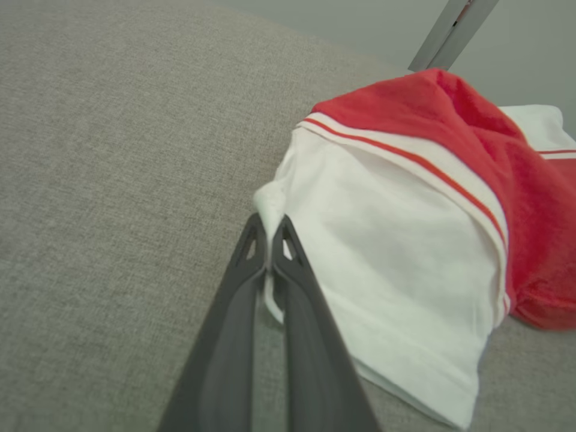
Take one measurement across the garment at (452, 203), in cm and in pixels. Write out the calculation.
Actual size: about 14.3 cm
Endpoints: (375, 84), (532, 324)
Apparent size = sqrt((532 - 375)^2 + (324 - 84)^2) = 287 px
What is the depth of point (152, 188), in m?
0.139
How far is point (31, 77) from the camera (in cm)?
17.0
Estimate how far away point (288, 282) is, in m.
0.076
